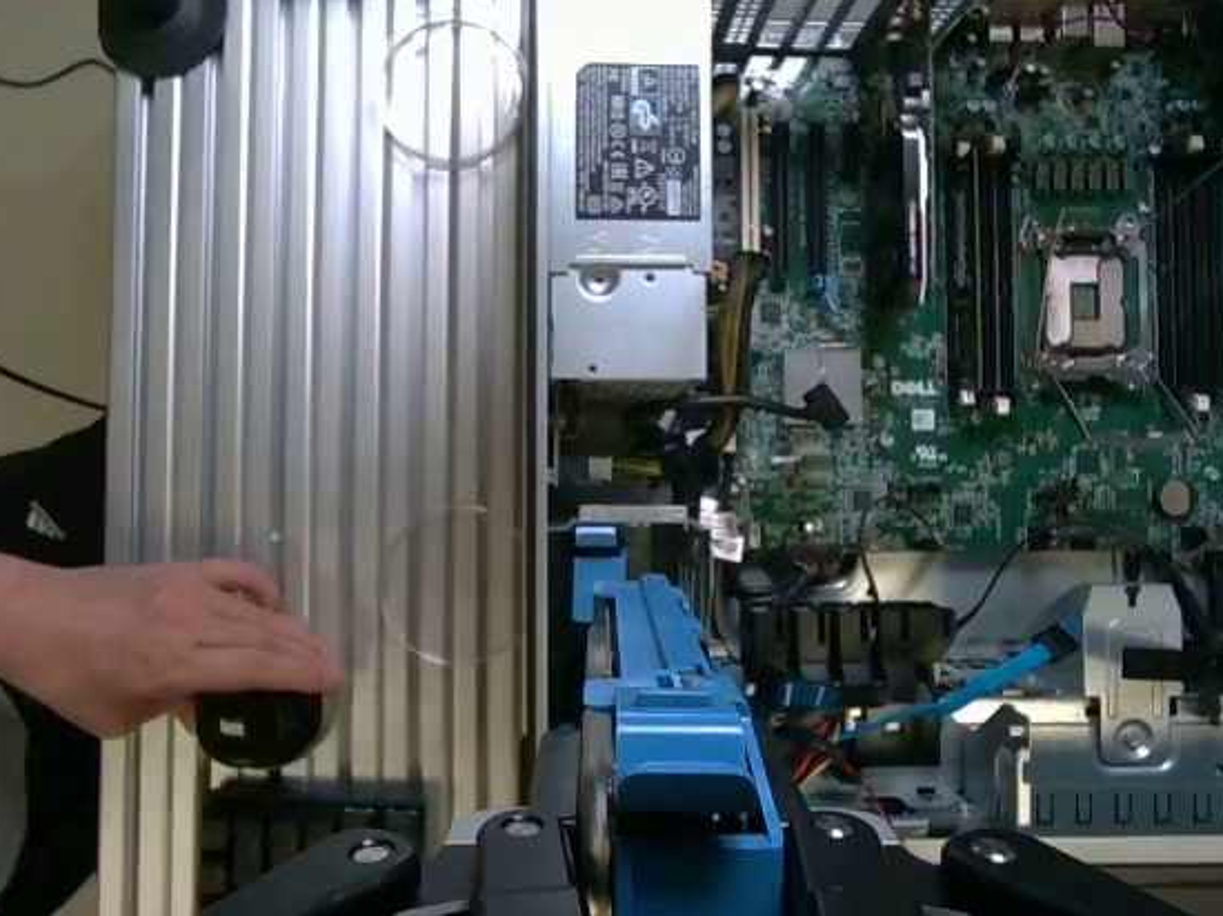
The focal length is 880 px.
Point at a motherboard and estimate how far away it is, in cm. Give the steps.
Location: (1026, 381)
Edges: (977, 39), (983, 550)
Size in pixels = sqrt((983 - 977)^2 + (550 - 39)^2) = 511 px
True size ≈ 29.7 cm
Depth = focal length * true size / size in pixels = 880 * 29.7 / 511 = 51.1 cm
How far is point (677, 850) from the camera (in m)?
0.098
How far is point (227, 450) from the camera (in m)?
0.515
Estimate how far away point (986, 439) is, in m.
0.503
